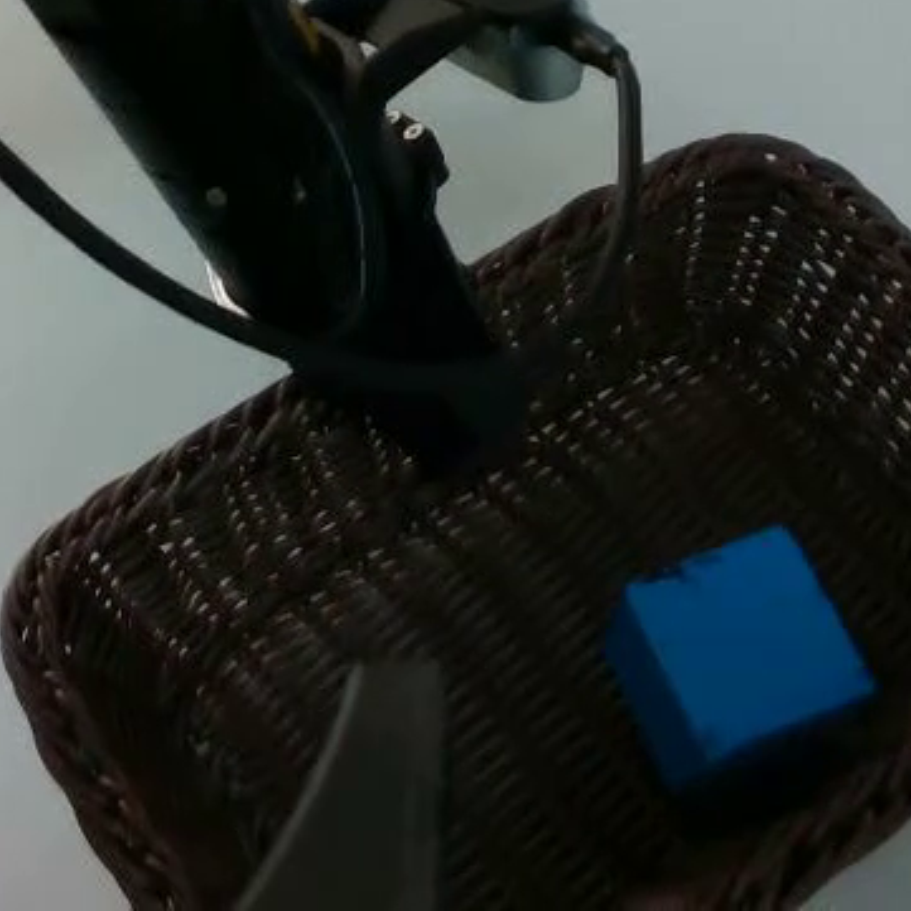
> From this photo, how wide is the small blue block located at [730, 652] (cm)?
About 6.5 cm across.
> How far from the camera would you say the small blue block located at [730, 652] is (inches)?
16.0 in or so.
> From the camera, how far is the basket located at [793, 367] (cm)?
The depth is 51.3 cm.
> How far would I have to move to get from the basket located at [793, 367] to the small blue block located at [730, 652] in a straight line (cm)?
Around 13.8 cm.
